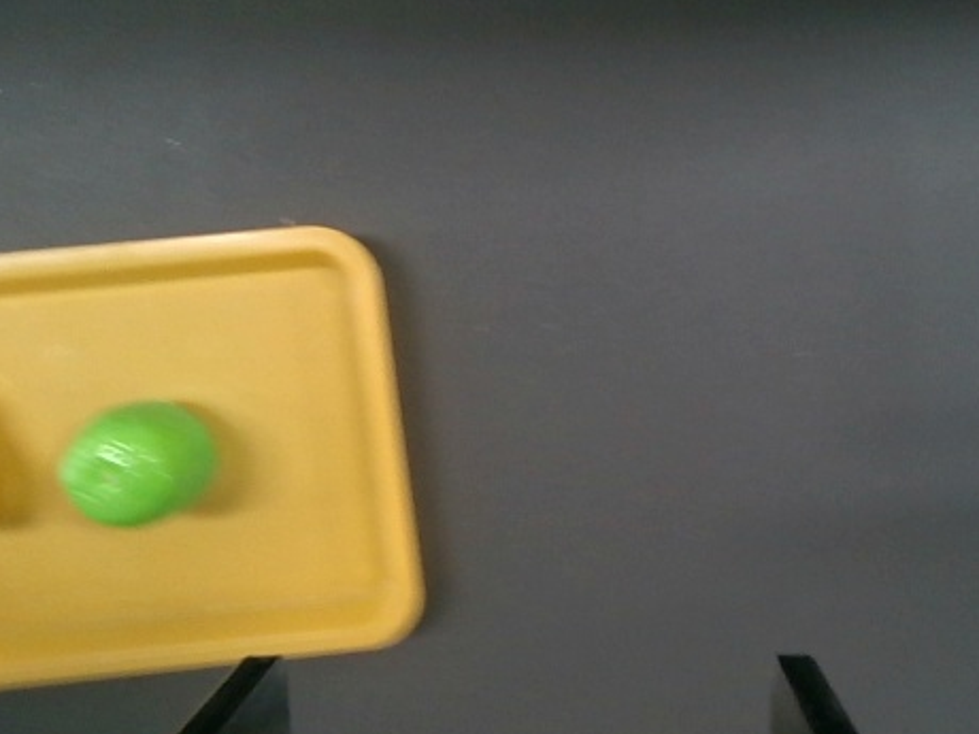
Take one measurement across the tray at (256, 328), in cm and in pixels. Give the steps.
Physical span ≈ 26.3 cm
Edges: (117, 245), (157, 668)
Span in the image = sqrt((157 - 117)^2 + (668 - 245)^2) = 425 px
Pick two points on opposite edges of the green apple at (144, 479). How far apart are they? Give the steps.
Physical span ≈ 6.6 cm
Edges: (116, 410), (160, 518)
Span in the image = sqrt((160 - 116)^2 + (518 - 410)^2) = 117 px
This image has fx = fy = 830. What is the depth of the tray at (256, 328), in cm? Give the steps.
Distance = focal length * physical span / span in the image = 830 * 26.3 / 425 = 51.4 cm
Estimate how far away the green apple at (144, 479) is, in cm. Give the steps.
Distance = focal length * physical span / span in the image = 830 * 6.6 / 117 = 46.8 cm
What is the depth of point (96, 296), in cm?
49.7
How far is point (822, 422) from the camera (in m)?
0.539
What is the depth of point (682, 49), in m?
0.497
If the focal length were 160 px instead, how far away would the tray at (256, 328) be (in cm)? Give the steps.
Distance = focal length * physical span / span in the image = 160 * 26.3 / 425 = 9.9 cm
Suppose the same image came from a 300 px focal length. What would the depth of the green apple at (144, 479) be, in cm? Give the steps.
Distance = focal length * physical span / span in the image = 300 * 6.6 / 117 = 16.9 cm
